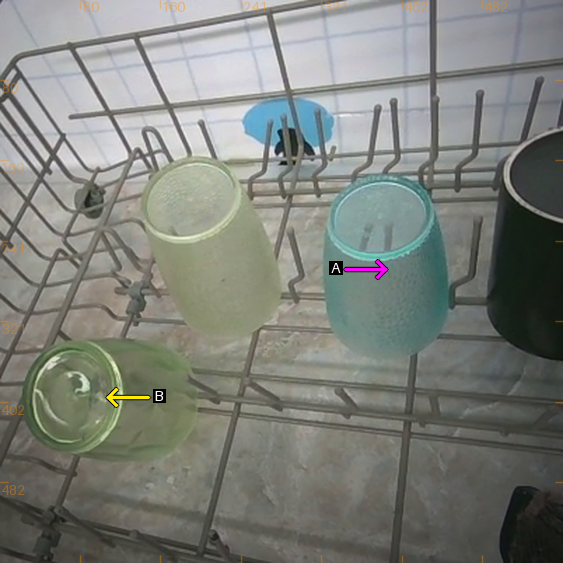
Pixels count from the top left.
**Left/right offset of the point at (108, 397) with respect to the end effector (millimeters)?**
left: 68

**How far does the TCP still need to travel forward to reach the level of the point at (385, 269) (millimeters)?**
192

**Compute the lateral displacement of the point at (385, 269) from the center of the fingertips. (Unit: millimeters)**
right: 78

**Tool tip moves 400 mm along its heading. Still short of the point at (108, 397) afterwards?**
nope

